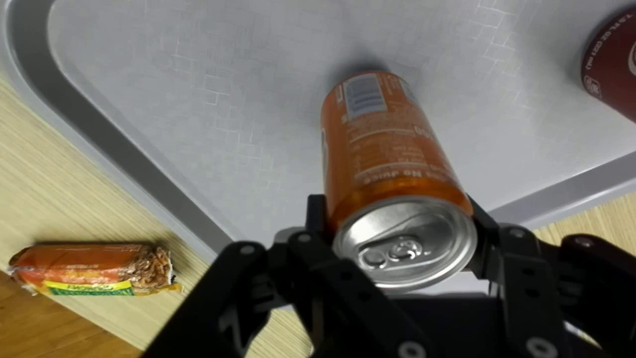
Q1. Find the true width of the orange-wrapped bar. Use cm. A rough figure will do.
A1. approximately 4 cm

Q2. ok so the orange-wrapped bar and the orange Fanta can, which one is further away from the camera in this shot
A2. the orange-wrapped bar

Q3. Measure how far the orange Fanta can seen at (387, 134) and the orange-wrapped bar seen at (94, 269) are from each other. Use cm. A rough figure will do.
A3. approximately 26 cm

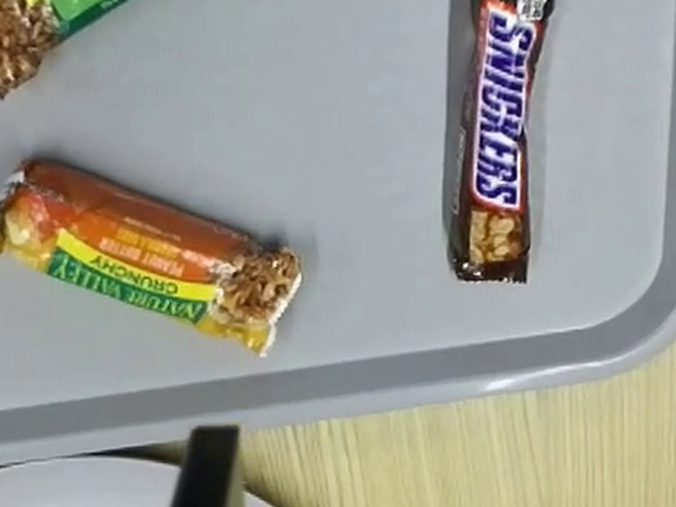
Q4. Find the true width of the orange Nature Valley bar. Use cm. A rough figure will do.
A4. approximately 4 cm

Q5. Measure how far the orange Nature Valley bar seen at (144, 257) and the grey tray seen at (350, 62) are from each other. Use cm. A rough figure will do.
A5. approximately 11 cm

